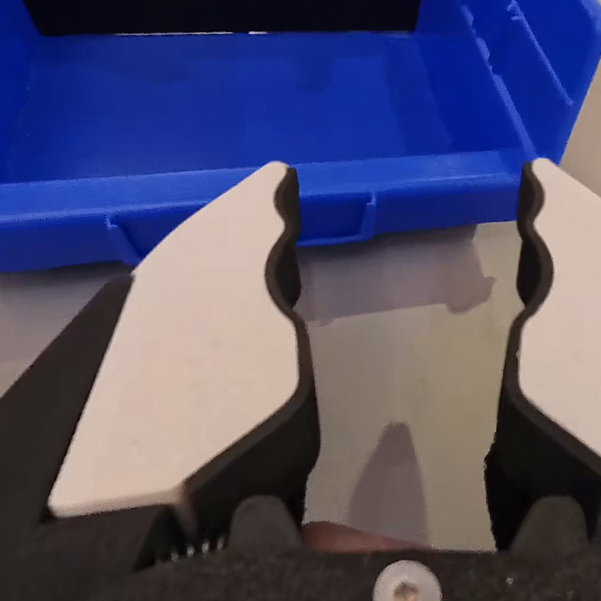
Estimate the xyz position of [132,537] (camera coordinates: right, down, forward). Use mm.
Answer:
(-15, 23, 67)

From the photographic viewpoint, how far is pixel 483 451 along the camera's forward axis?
18.5 centimetres

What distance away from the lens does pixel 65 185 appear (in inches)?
6.89

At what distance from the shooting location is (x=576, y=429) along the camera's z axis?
0.065 m

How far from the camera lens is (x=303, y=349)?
8.1 centimetres

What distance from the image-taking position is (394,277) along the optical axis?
0.710 feet

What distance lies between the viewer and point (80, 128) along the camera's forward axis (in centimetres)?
25.3

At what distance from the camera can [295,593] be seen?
55mm

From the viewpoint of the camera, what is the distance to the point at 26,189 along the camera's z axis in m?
0.175

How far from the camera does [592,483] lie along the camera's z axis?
0.063 meters
